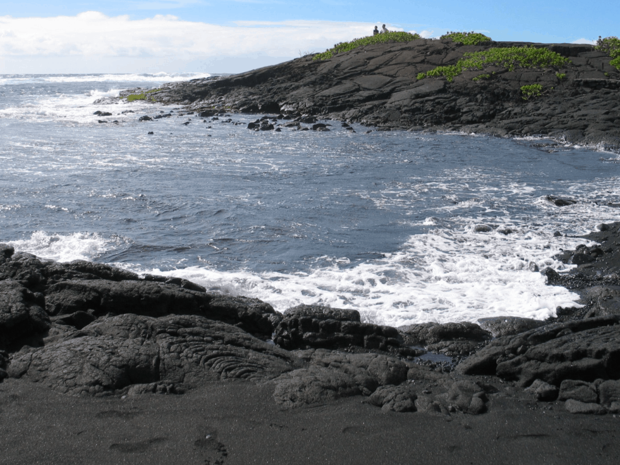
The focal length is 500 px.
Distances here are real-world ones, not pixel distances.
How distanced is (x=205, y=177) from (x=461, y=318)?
14.0 metres

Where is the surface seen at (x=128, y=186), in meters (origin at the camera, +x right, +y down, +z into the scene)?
(-6.58, -1.65, 18.06)

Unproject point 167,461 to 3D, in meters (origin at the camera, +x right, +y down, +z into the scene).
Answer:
(-1.25, 2.02, 4.39)

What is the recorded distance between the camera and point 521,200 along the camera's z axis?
16054mm

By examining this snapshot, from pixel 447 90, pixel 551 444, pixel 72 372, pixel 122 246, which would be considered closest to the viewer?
pixel 551 444

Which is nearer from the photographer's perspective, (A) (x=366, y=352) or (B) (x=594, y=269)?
(A) (x=366, y=352)

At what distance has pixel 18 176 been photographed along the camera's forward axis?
1952 centimetres

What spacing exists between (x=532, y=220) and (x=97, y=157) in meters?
19.6

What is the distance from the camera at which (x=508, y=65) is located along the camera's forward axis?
39.3m

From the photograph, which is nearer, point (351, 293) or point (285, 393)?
point (285, 393)

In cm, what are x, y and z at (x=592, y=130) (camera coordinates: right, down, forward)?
(1546, -560, 2703)

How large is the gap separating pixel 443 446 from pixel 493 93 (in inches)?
1402

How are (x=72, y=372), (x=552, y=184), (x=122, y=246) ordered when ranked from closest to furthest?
(x=72, y=372), (x=122, y=246), (x=552, y=184)

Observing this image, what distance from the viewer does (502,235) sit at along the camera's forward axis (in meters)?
12.5

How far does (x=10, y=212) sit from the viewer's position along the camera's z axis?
14511mm

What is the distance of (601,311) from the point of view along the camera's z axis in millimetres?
7797

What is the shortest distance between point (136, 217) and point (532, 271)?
1054 centimetres

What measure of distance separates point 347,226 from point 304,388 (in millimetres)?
8492

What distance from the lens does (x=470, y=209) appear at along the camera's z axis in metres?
15.1

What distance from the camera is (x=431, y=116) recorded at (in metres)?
34.7

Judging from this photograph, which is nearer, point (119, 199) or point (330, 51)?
point (119, 199)

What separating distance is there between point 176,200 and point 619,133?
906 inches

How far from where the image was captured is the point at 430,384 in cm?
585
